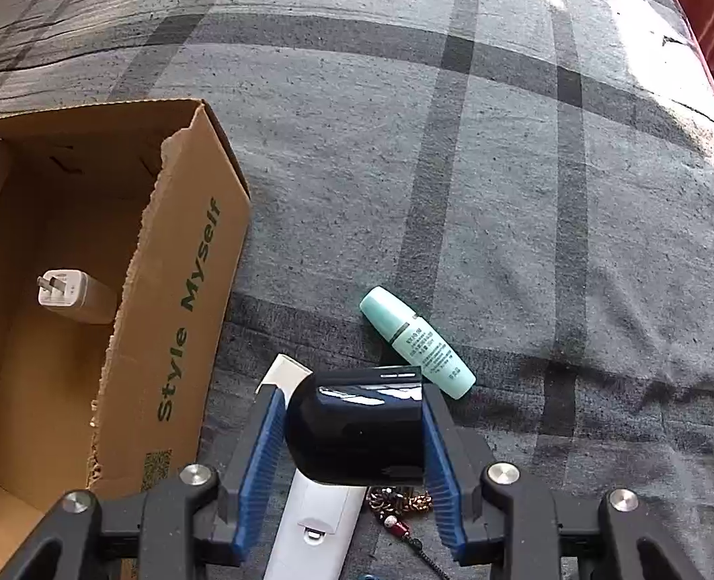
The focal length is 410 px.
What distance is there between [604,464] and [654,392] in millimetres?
69

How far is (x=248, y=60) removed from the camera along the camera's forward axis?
34.4cm

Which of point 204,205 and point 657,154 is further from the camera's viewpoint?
point 657,154

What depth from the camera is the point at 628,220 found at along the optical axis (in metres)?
0.291

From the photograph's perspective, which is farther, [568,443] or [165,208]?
[568,443]

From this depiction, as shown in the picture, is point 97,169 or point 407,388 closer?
point 407,388

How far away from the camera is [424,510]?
0.239 metres

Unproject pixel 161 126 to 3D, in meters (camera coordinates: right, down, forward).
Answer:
(-0.114, -0.096, 0.209)

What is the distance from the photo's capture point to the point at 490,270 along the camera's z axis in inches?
11.03

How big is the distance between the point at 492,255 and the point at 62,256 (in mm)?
347

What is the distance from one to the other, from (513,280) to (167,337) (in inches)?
8.75

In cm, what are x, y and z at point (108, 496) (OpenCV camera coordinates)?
(-11.2, 9.4, 14.6)

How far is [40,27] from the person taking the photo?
404 millimetres

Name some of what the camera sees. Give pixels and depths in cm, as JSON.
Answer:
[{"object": "remote control", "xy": [311, 549], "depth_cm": 22.0}, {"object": "grey bedspread", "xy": [425, 105], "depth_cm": 32.4}, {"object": "small cylindrical bottle", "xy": [415, 341], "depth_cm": 24.9}, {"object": "open corrugated cardboard box", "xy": [197, 253], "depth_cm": 21.5}, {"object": "rounded case", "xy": [358, 431], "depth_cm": 10.6}]

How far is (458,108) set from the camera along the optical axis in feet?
1.063

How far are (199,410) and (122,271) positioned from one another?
128mm

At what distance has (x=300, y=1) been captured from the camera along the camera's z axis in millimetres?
370

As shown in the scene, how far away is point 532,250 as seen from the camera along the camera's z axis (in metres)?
0.285
